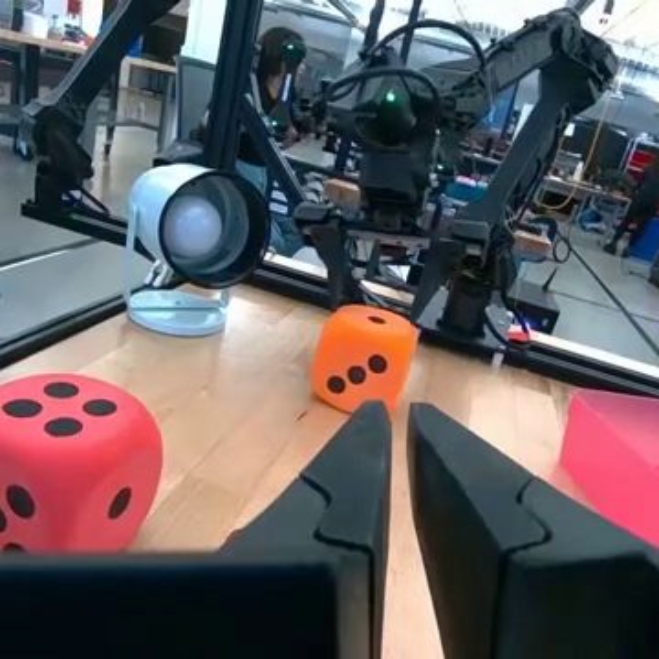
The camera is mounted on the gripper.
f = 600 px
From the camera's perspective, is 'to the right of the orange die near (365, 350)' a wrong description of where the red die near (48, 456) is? yes
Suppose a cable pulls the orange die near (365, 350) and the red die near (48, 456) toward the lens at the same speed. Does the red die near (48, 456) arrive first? yes
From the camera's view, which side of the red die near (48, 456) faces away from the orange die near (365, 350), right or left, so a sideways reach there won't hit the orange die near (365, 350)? left
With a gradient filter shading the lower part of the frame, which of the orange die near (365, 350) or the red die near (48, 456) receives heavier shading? the red die
